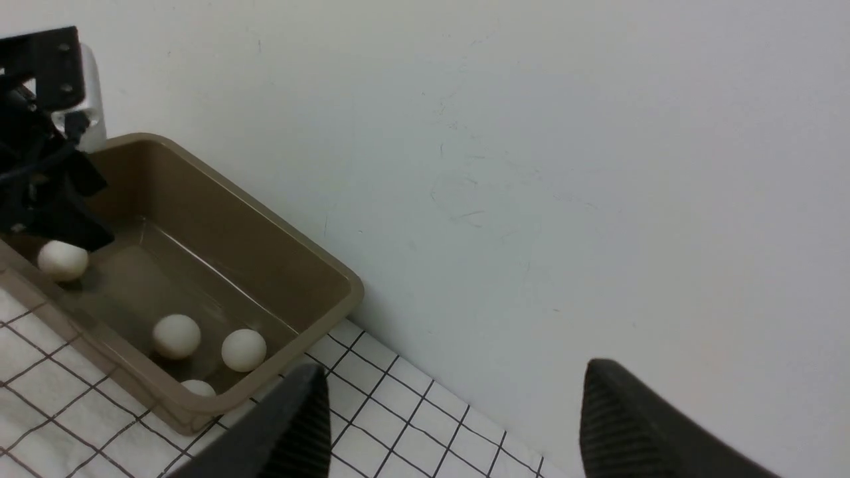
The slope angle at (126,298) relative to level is 2 deg.
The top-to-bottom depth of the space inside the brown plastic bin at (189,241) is 95 millimeters.
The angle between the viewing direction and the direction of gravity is 58 deg.
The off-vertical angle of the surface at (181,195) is 4 deg.
